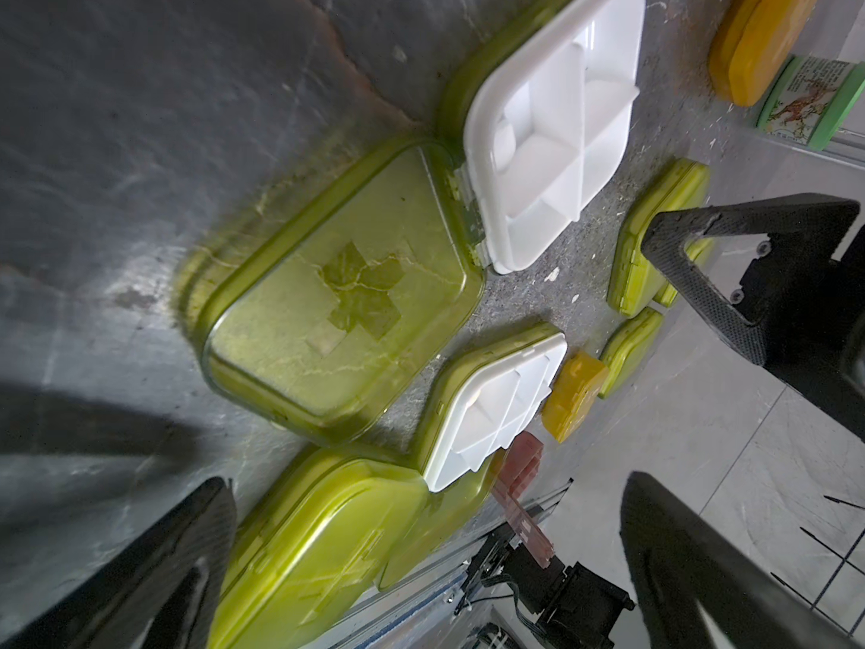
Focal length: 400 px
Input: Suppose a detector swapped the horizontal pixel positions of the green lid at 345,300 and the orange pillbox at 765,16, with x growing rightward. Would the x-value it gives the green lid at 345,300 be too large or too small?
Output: too large
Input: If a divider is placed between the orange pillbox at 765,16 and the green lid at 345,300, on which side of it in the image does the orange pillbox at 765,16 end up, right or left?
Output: right
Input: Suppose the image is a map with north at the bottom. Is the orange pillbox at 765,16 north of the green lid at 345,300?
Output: no
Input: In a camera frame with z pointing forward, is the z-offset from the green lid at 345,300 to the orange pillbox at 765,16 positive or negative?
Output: positive
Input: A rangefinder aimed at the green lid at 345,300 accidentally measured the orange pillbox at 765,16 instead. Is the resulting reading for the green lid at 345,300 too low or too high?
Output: too high
